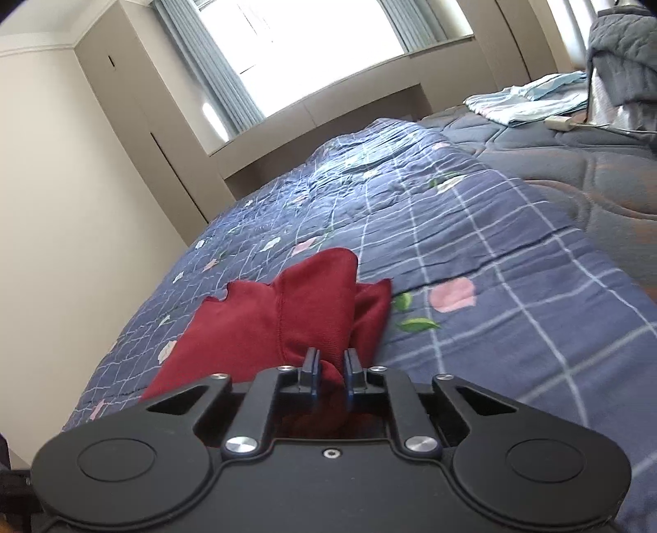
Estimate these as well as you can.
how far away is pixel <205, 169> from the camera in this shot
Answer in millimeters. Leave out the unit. 1773
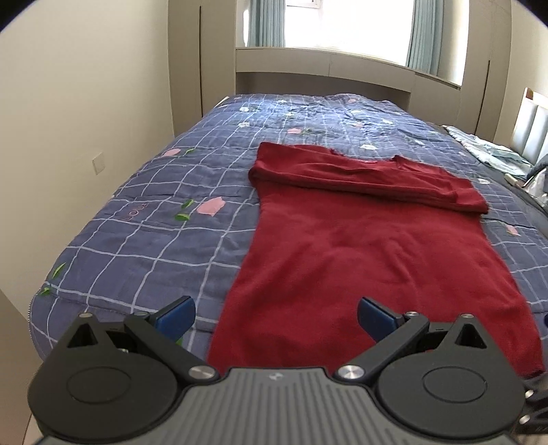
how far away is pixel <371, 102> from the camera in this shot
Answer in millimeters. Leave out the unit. 1157
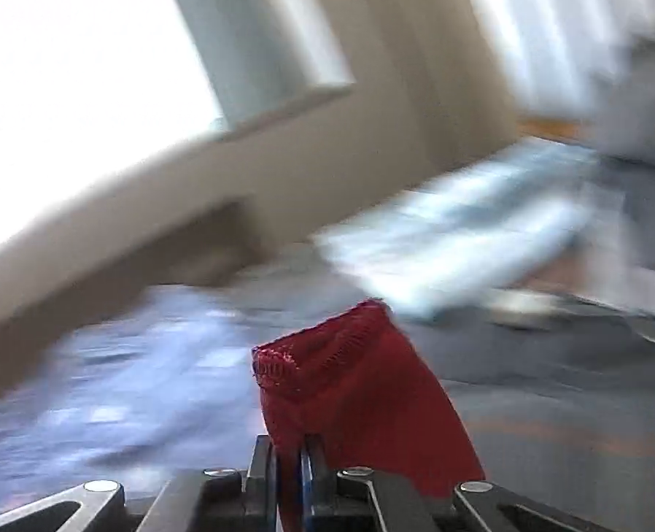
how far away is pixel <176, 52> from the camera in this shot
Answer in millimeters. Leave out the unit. 2057
